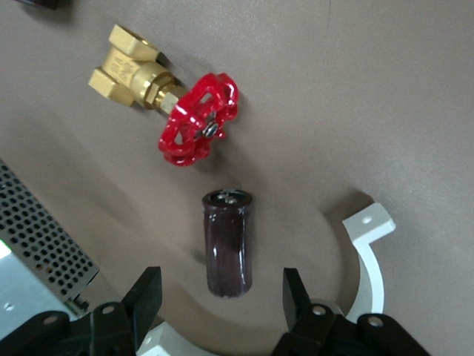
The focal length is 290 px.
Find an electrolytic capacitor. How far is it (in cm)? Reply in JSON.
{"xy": [227, 207], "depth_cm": 16.0}
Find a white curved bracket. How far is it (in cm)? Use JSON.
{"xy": [372, 222], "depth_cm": 16.5}
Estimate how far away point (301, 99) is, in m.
0.164
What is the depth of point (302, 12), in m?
0.150
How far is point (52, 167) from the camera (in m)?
0.184
